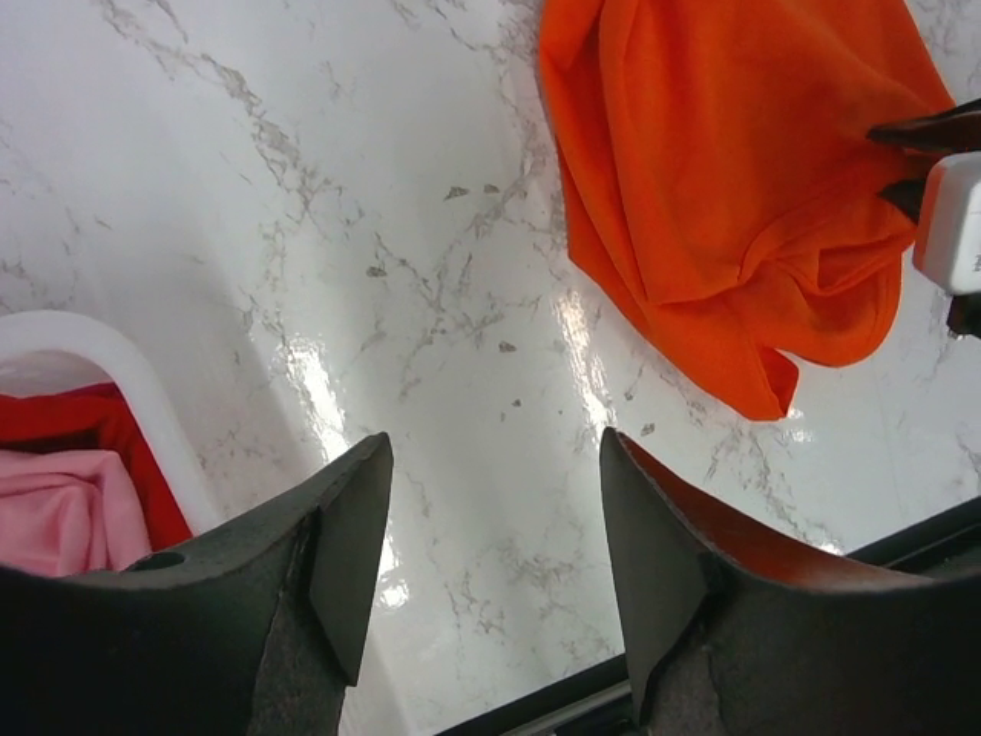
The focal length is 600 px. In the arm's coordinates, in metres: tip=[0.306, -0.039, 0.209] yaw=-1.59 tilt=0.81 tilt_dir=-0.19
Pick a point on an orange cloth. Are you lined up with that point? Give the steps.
Orange cloth: pixel (724, 175)
Going straight down, the gripper lands at: (435, 375)
Gap right in the image ≈ 0.156 m
Gap up in the image ≈ 0.111 m
Image right, in the arm's axes = (cos(yaw), sin(yaw)) = (cos(-1.59), sin(-1.59)) = (-0.019, -1.000)
Image up, in the arm's axes = (-sin(yaw), cos(yaw)) = (1.000, -0.019)
Move = gap right * image right + gap up * image up = 0.156 * (-0.019, -1.000) + 0.111 * (1.000, -0.019) = (0.108, -0.158) m
New position = tip + move = (0.306, -0.039) + (0.108, -0.158) = (0.414, -0.197) m
Length of the move = sqrt(0.108^2 + (-0.158)^2) = 0.191 m
Lined up (within 0.02 m)? 0.191 >= 0.02, so no
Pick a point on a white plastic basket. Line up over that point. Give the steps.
White plastic basket: pixel (52, 351)
Going straight down, the gripper lands at: (435, 375)
Gap right in the image ≈ -0.144 m
Gap up in the image ≈ 0.020 m
Image right, in the arm's axes = (cos(yaw), sin(yaw)) = (cos(-1.59), sin(-1.59)) = (-0.019, -1.000)
Image up, in the arm's axes = (-sin(yaw), cos(yaw)) = (1.000, -0.019)
Move = gap right * image right + gap up * image up = -0.144 * (-0.019, -1.000) + 0.020 * (1.000, -0.019) = (0.023, 0.144) m
New position = tip + move = (0.306, -0.039) + (0.023, 0.144) = (0.329, 0.105) m
Length of the move = sqrt(0.023^2 + 0.144^2) = 0.146 m
Lined up already (within 0.02 m)? 0.146 >= 0.02, so no
